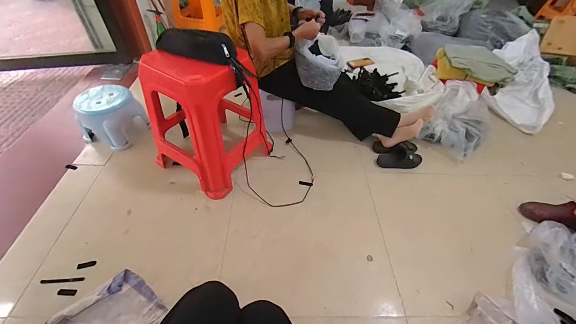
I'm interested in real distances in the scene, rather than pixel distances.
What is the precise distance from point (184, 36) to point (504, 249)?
53.47 inches

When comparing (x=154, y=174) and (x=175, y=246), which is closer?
(x=175, y=246)

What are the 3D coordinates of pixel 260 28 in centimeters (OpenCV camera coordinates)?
(-10.1, -49.8, 94.7)

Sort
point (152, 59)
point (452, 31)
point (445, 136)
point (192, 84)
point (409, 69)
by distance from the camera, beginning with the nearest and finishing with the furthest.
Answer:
point (192, 84)
point (152, 59)
point (445, 136)
point (409, 69)
point (452, 31)

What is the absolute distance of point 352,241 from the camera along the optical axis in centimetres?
95.4

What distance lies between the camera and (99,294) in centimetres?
76.2

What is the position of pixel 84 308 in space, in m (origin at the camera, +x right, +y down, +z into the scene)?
(-0.588, 0.422, 0.734)

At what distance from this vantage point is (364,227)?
981 mm

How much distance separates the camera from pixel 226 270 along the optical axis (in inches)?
33.56

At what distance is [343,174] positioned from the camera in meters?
1.149

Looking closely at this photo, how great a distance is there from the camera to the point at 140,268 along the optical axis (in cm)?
83.6

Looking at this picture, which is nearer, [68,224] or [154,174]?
[68,224]

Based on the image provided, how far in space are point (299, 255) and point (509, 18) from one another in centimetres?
224.0

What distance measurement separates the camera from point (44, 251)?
0.826 meters

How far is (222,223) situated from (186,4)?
2010mm

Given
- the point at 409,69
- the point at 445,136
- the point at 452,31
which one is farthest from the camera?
the point at 452,31

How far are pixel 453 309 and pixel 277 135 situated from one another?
3.123 ft

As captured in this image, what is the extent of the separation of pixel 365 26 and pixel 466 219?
151.4 cm

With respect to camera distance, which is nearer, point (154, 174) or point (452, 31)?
point (154, 174)

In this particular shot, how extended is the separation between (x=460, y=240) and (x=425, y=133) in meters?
0.520

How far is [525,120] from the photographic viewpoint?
1.406 m

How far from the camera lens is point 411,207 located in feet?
3.484

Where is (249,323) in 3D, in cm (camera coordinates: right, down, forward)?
(-8.8, 36.6, 58.0)
